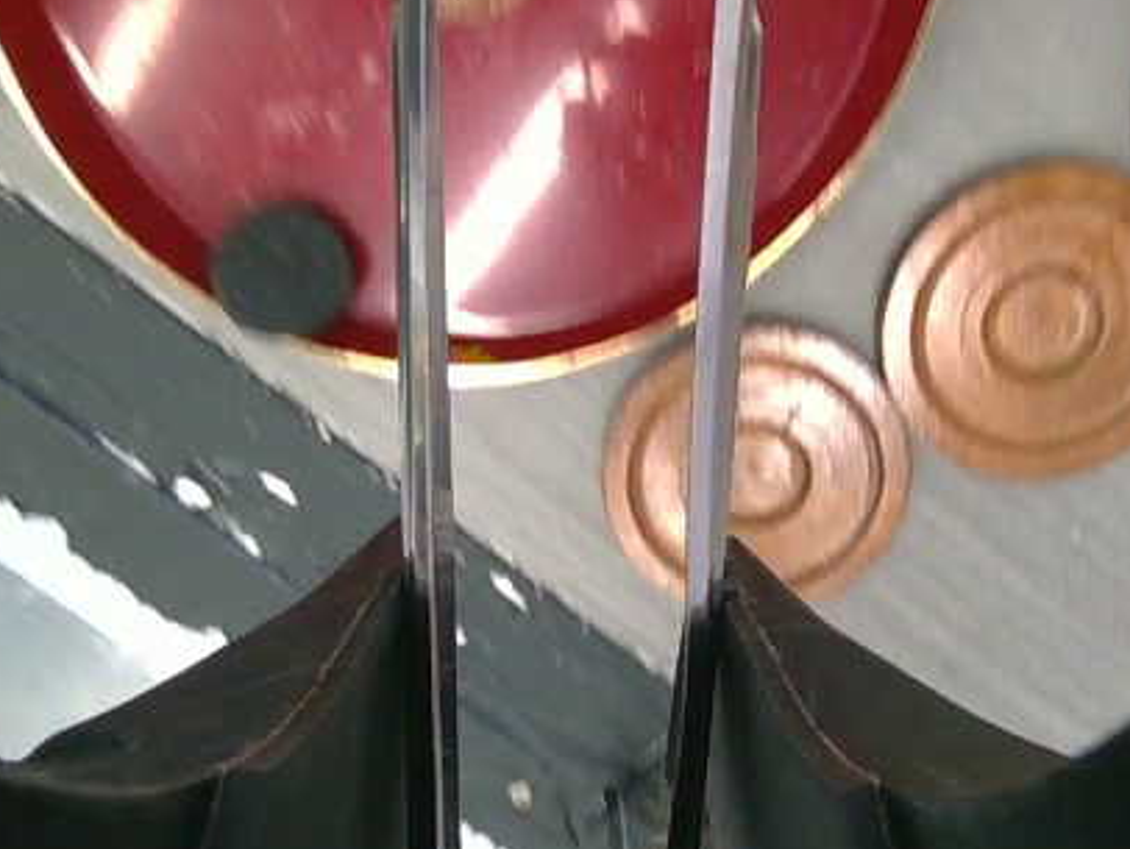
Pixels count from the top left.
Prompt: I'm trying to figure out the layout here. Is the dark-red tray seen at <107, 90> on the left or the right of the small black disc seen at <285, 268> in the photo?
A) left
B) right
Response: A) left

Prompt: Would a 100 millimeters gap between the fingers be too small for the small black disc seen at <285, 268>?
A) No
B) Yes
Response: A) No

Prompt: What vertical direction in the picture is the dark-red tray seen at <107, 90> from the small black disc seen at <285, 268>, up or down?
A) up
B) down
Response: A) up

